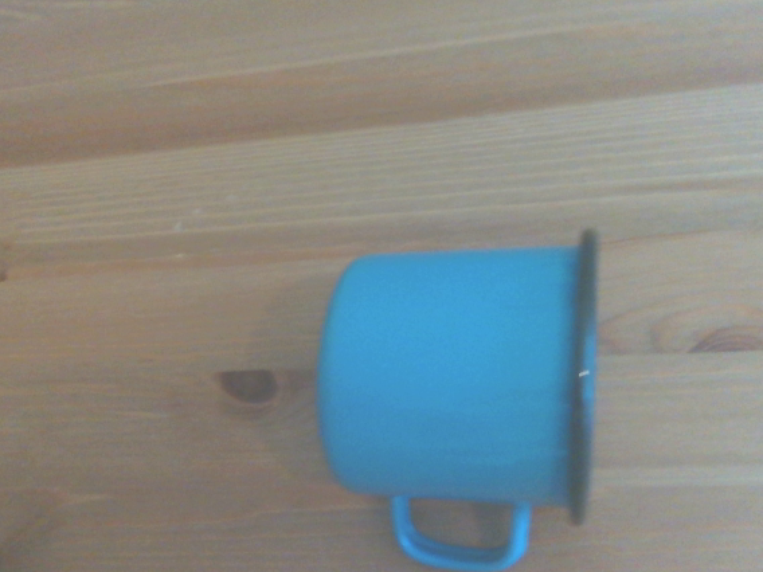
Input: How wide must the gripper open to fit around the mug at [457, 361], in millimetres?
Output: 79 mm
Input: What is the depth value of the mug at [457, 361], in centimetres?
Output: 23.6 cm
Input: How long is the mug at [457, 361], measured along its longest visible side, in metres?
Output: 0.111 m
